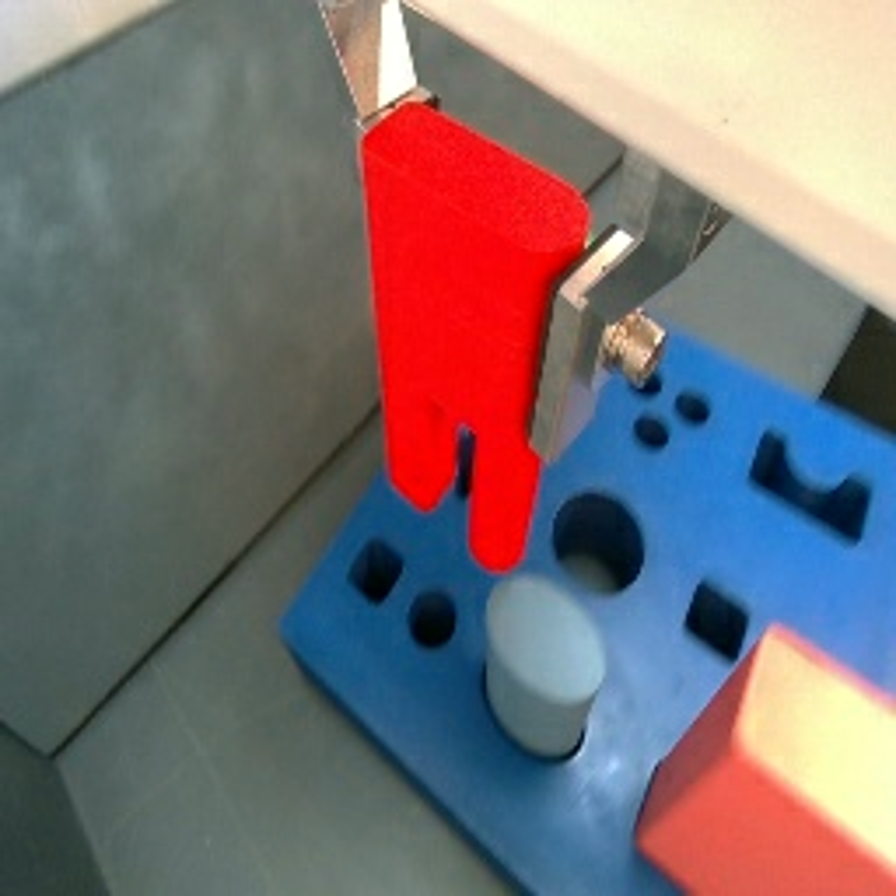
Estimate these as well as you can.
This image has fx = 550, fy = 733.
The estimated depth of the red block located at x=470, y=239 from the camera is 11.1 centimetres.
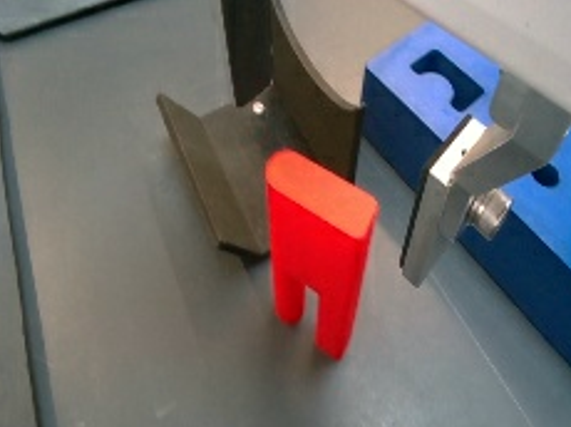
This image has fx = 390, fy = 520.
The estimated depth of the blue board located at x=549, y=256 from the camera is 22.7 centimetres.
